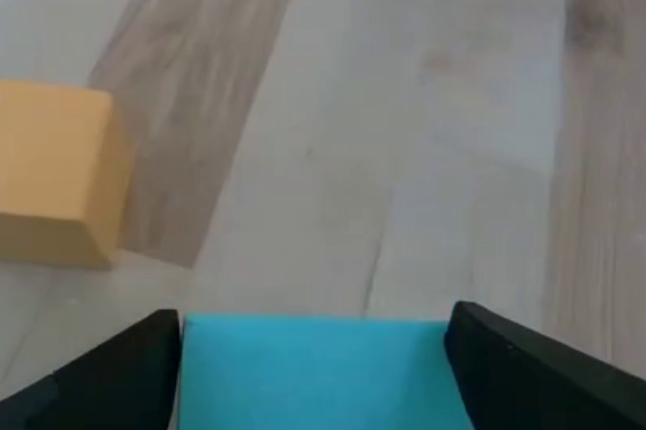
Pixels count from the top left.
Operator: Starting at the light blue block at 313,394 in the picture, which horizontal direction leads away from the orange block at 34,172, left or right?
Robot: Right
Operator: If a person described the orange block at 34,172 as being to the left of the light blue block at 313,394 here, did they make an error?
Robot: No
